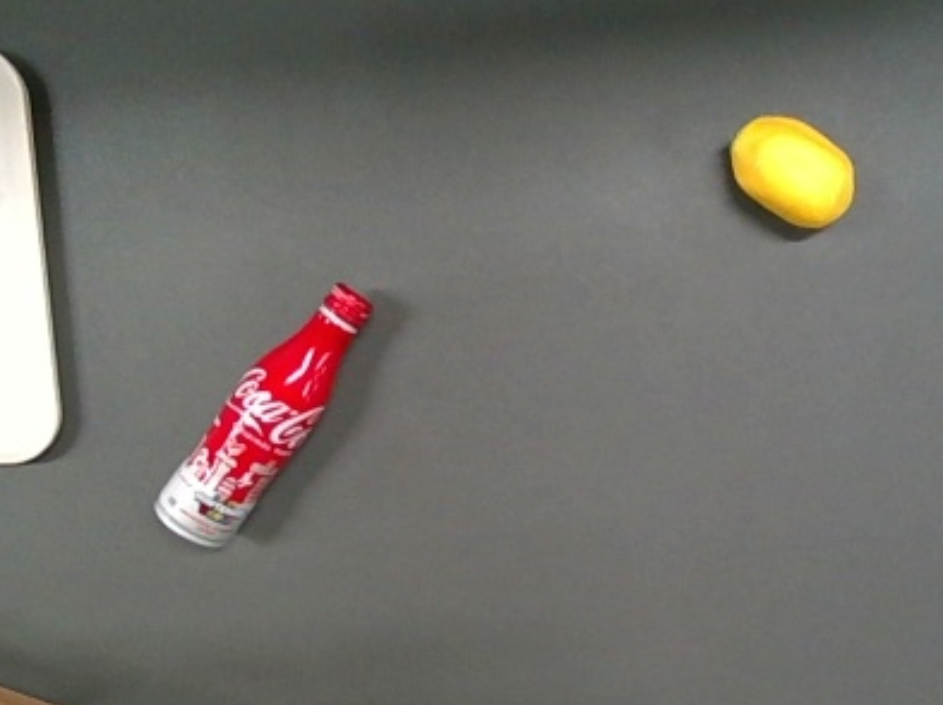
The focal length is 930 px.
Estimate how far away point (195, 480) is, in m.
0.56
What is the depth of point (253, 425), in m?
0.55
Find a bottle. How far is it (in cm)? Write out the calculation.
Pixel: (277, 404)
Edges: (184, 536), (357, 291)
Span in pixels = sqrt((357 - 184)^2 + (536 - 291)^2) = 300 px
True span: about 18.3 cm
Distance from the camera = focal length * true span / span in pixels = 930 * 18.3 / 300 = 56.7 cm
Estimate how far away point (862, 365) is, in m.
0.61
